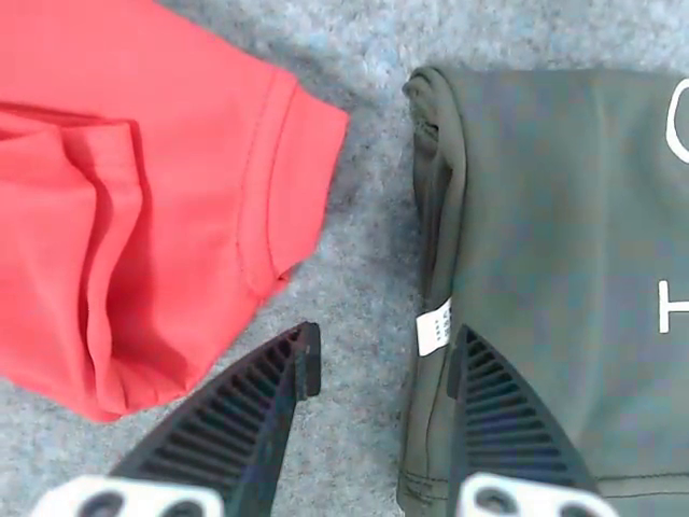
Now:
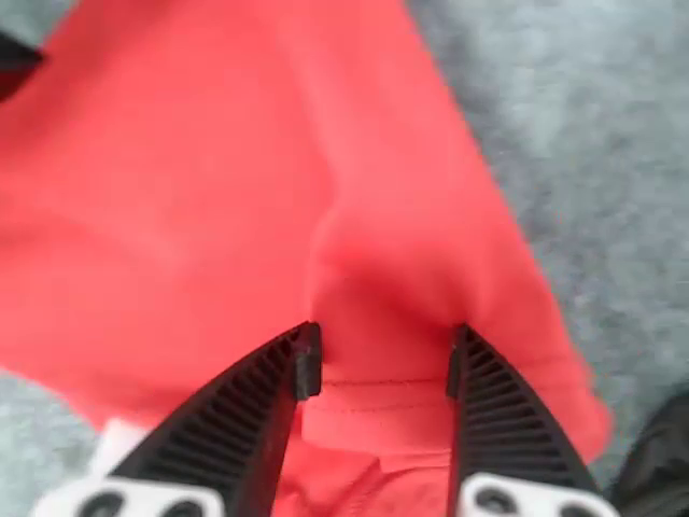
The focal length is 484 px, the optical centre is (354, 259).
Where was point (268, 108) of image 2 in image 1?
out of view
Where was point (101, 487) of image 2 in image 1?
on the gripper
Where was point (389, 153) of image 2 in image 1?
out of view
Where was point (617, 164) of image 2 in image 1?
out of view
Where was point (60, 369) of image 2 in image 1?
out of view
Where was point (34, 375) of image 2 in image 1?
out of view
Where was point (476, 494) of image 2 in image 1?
on the gripper
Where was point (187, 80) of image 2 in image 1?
out of view
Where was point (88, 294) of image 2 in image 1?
out of view
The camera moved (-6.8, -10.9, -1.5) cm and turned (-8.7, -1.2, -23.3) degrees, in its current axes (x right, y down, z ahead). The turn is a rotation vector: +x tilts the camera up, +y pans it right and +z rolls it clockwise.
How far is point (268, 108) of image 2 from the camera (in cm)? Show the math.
In image 1: out of view, so can't triangulate
Depth by eye ≈ 12.2 cm
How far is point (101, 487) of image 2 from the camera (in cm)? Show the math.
In image 1: it moves with the camera, so can't triangulate
Depth by eye ≈ 7.1 cm
